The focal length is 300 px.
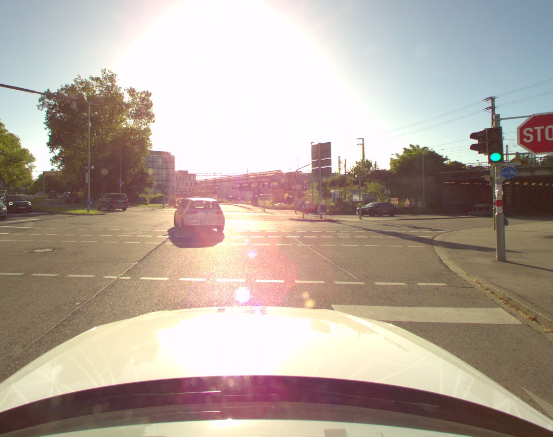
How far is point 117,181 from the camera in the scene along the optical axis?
47.9 meters

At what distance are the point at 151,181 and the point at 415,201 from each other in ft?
136

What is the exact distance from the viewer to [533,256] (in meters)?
8.21

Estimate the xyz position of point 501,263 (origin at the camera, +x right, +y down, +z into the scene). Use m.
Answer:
(4.86, 0.94, 7.52)

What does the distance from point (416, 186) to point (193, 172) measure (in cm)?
3466

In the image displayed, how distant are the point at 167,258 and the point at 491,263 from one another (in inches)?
289

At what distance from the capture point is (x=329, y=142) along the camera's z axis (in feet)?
76.2

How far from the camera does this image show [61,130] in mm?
37925

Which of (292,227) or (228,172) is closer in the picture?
(292,227)

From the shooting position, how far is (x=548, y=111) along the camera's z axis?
293 inches

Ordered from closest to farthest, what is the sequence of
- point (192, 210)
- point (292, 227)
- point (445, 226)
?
point (192, 210) → point (292, 227) → point (445, 226)

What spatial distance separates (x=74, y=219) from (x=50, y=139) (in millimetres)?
37338

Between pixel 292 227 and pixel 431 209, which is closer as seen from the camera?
pixel 292 227

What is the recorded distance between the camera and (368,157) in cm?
7339

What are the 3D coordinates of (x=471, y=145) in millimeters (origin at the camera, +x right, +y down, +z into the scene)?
(4663, -1781, 7966)

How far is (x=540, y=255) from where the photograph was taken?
824 centimetres

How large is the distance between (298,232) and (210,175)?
39.0 metres

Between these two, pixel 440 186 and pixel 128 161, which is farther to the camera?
pixel 128 161

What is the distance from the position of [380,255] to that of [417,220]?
666 inches

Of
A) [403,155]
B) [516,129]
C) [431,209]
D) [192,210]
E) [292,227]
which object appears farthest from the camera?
[403,155]

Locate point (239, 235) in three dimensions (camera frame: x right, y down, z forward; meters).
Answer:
(-1.53, 0.63, 11.83)

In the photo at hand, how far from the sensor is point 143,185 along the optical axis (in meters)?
49.6

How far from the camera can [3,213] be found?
1648cm
